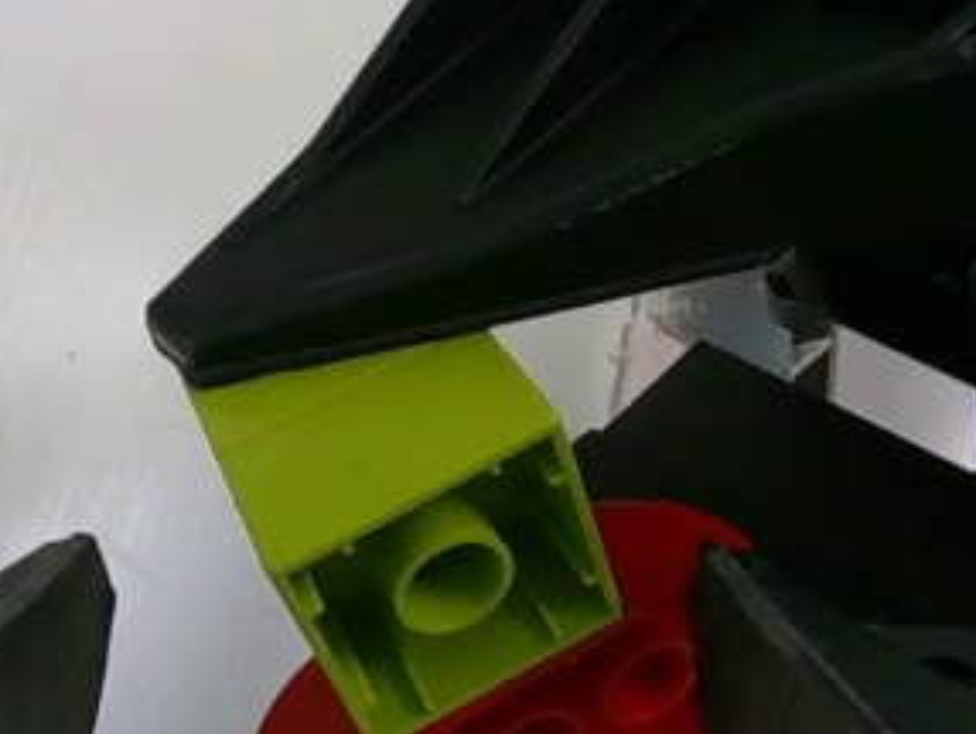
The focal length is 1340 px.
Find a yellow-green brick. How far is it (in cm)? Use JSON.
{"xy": [407, 489], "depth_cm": 12.9}
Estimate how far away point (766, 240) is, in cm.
13.1
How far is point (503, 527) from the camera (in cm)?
14.5
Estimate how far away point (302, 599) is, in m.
0.131
